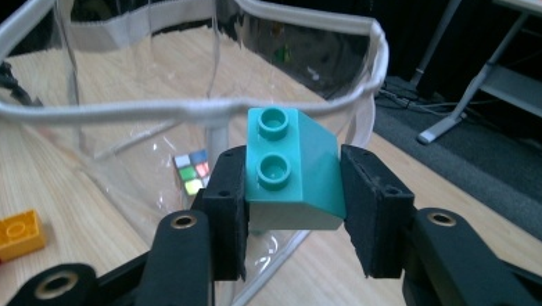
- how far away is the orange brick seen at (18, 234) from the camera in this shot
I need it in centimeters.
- 26.2 cm.
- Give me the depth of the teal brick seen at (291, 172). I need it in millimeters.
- 86 mm.
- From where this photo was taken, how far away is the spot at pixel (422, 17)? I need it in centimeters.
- 182.6 cm.
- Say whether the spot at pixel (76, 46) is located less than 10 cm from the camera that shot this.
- Nope.
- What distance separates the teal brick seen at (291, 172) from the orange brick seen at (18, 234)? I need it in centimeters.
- 29.4 cm.
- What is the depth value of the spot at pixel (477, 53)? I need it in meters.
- 1.699 m.
